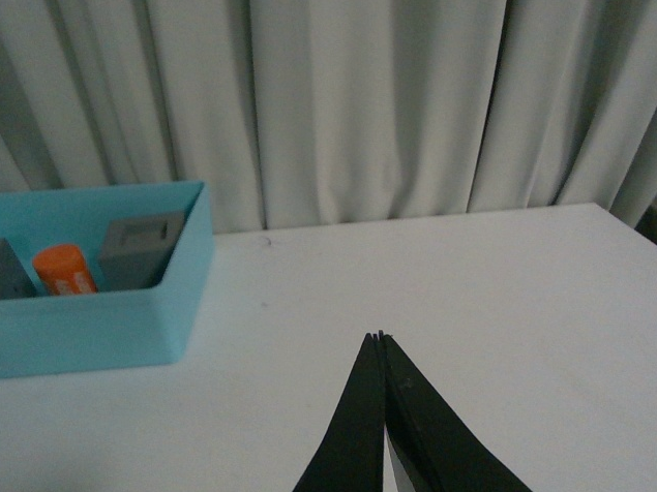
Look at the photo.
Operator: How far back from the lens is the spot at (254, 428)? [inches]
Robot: It's about 14.2 inches away.
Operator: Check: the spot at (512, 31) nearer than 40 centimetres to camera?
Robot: No
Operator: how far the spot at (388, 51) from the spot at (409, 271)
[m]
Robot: 0.283 metres or so.
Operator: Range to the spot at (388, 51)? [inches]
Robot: The spot at (388, 51) sits about 20.5 inches away.
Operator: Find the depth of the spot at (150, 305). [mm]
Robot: It's roughly 368 millimetres from the lens.
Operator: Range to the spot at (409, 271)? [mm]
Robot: Looks like 547 millimetres.
